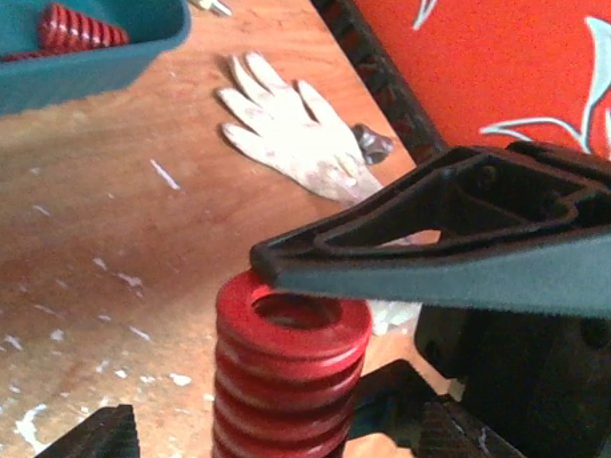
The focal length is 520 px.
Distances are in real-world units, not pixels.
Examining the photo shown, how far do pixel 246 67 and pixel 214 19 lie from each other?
5.7cm

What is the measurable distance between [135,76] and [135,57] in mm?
44

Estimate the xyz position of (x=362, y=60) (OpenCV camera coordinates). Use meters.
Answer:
(0.077, -0.227, 0.715)

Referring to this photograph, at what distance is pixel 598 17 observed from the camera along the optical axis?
0.605 metres

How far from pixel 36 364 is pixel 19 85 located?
0.458 feet

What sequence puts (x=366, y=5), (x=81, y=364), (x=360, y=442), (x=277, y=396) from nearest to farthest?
(x=277, y=396) → (x=81, y=364) → (x=360, y=442) → (x=366, y=5)

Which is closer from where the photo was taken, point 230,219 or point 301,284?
point 301,284

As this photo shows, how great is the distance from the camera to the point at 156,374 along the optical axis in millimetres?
288

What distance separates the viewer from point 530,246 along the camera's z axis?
0.326ft

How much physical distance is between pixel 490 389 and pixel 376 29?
67.0 cm

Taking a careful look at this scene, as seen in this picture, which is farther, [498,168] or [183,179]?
[183,179]

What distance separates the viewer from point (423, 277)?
0.319 ft

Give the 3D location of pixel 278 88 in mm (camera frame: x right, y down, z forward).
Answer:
(-26, -136, 507)

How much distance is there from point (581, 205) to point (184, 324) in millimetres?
250

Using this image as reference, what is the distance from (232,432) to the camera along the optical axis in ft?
0.322

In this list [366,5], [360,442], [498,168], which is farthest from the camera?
[366,5]

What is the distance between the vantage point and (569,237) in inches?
3.98

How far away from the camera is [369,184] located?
1.750 feet

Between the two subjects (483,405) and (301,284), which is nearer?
(301,284)

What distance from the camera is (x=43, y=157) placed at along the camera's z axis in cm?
30.0

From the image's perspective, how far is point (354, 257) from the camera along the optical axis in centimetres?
10.3

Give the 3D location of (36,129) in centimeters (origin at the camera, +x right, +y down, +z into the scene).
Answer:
(-16.3, -6.0, 30.6)
